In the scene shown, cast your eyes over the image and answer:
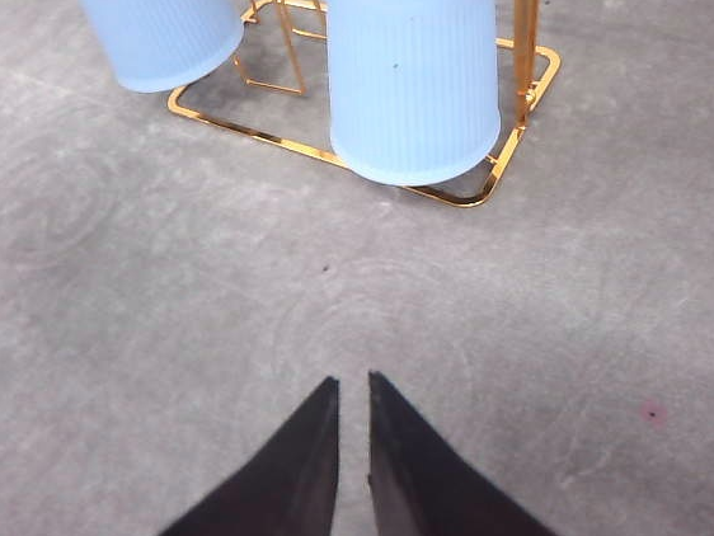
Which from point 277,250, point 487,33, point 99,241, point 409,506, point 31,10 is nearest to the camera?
point 409,506

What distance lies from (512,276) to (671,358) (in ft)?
0.242

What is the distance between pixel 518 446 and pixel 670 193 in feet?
0.489

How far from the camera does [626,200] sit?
0.287 meters

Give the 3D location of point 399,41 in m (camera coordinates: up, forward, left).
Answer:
(0.086, 0.216, -0.016)

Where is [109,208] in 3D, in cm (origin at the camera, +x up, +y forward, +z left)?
(3.6, 34.5, 14.9)

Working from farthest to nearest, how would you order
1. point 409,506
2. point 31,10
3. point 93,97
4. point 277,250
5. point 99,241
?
point 31,10 → point 93,97 → point 99,241 → point 277,250 → point 409,506

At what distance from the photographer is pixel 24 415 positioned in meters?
0.279

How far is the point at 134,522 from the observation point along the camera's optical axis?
243mm

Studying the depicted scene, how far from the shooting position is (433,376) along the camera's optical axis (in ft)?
0.837

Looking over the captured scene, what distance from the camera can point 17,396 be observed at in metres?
0.286

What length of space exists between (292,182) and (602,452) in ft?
0.685

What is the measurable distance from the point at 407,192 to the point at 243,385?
13.4 centimetres

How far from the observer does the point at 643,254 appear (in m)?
0.270

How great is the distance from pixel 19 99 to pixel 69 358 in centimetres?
23.8

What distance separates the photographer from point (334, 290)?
0.288 m

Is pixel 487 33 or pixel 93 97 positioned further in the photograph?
pixel 93 97

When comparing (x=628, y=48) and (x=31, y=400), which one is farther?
(x=628, y=48)

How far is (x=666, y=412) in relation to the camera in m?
0.232

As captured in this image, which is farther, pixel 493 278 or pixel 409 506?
pixel 493 278

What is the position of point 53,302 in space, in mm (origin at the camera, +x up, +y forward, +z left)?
(-19, 314, 165)

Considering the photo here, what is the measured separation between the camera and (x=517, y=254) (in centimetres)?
28.1

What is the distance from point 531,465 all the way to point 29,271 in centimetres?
28.5
